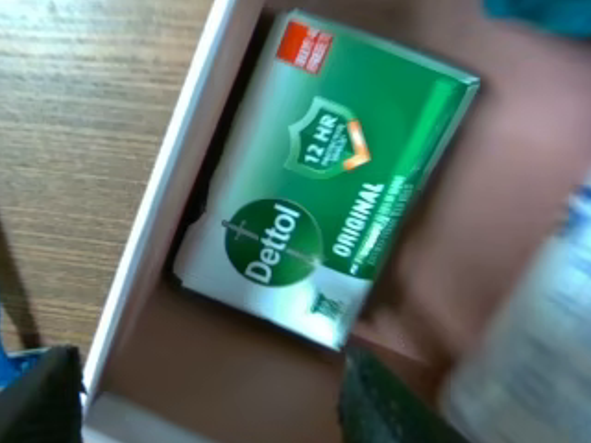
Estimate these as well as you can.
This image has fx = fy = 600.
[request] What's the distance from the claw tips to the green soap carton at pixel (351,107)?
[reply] 88 mm.
